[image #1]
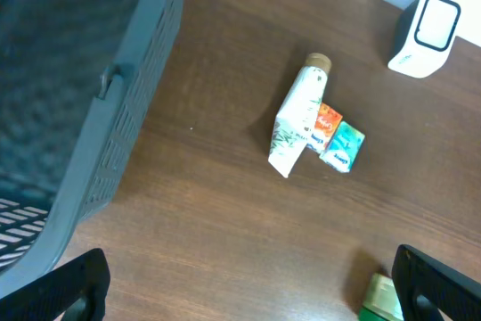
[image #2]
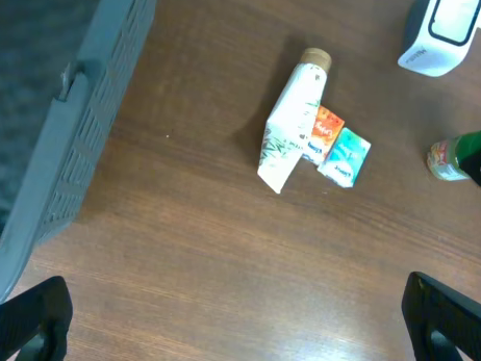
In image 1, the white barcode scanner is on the right.
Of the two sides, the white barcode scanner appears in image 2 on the right.
